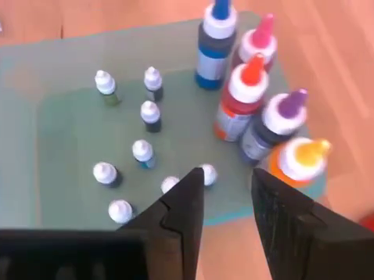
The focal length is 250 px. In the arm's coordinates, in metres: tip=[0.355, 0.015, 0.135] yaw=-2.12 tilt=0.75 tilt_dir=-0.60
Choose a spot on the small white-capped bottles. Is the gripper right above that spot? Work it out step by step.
Small white-capped bottles: pixel (149, 117)
Going straight down, the gripper lands at: (205, 217)
Gap right in the picture ~ -0.054 m
Gap up in the picture ~ 0.085 m
Picture right, in the arm's axes = (cos(yaw), sin(yaw)) = (cos(-2.12), sin(-2.12)) = (-0.522, -0.853)
Picture up, in the arm's axes = (-sin(yaw), cos(yaw)) = (0.853, -0.522)
Move = gap right * picture right + gap up * picture up = -0.054 * (-0.522, -0.853) + 0.085 * (0.853, -0.522) = (0.101, 0.002) m
New position = tip + move = (0.355, 0.015) + (0.101, 0.002) = (0.456, 0.017) m
Length of the move = sqrt(0.101**2 + 0.002**2) = 0.101 m
Lined up (within 0.02 m)? 0.101 >= 0.02, so no
